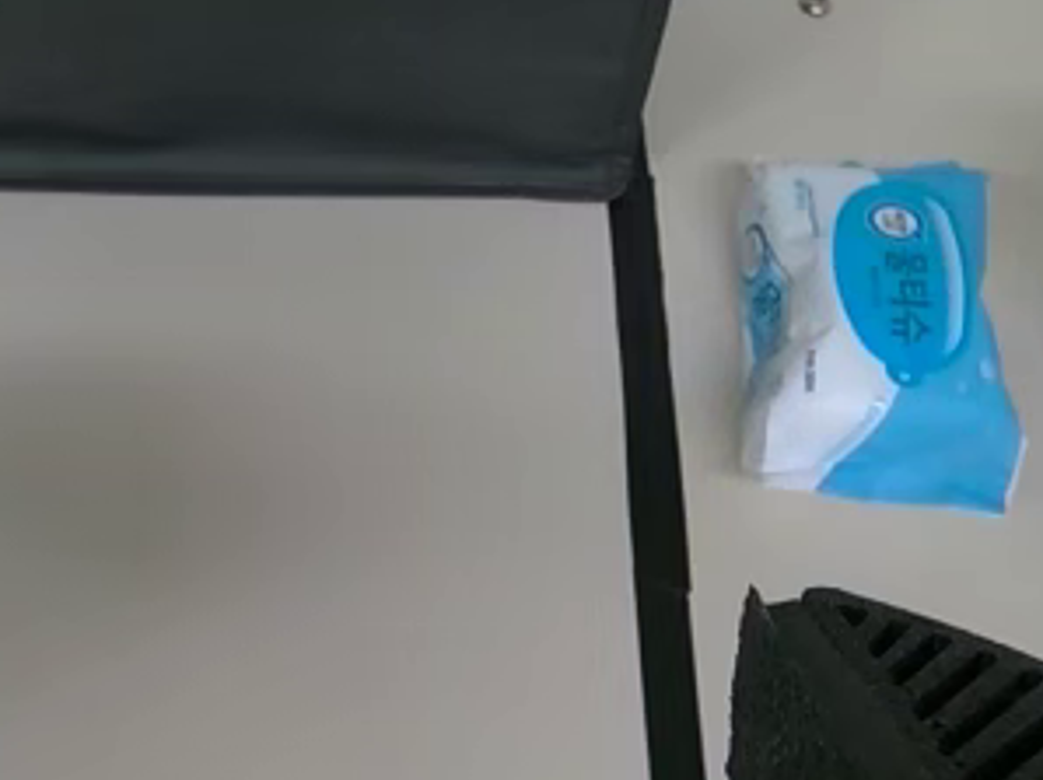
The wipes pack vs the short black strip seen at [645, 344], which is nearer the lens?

The wipes pack

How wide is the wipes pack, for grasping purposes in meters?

0.082 metres

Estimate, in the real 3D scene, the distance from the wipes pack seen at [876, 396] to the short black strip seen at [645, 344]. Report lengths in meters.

0.096 metres

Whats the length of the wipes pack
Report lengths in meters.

0.119 metres

